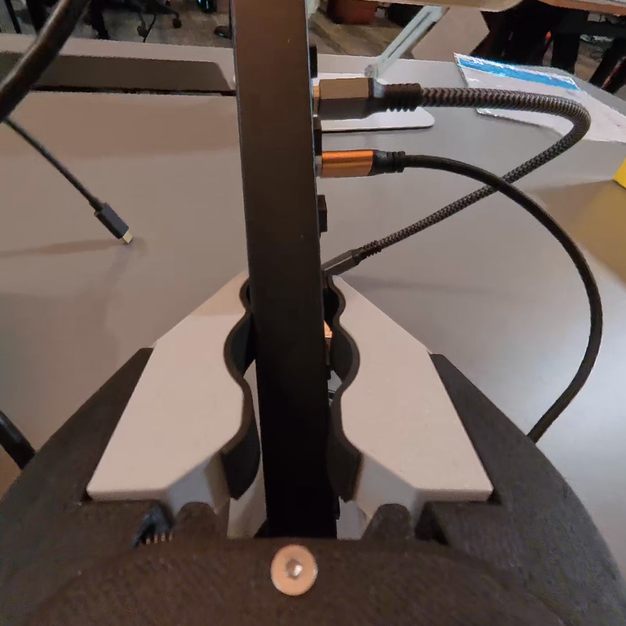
pixel (463,417) depth estimate: 8 cm
the long black USB hub at (274,133) depth estimate: 10 cm
the table at (485,348) depth estimate: 25 cm
pixel (371,90) depth estimate: 13 cm
pixel (476,335) depth estimate: 25 cm
pixel (248,159) depth estimate: 10 cm
